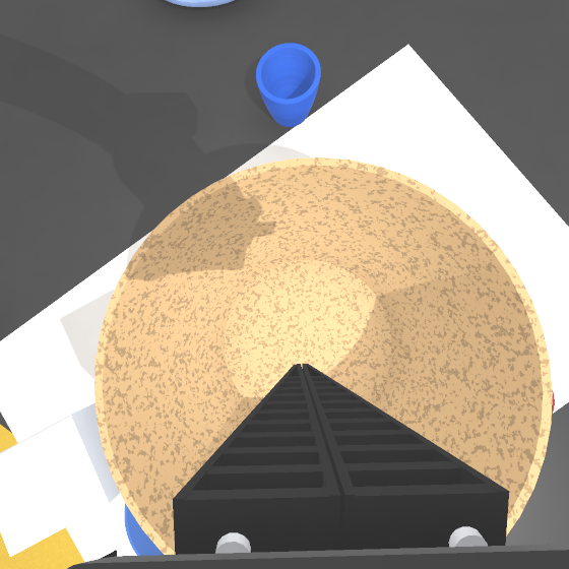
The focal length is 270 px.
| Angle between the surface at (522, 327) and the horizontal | 88 deg |
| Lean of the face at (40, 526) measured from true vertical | 90 deg |
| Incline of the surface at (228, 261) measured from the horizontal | 71 deg |
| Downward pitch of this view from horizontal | 84 deg |
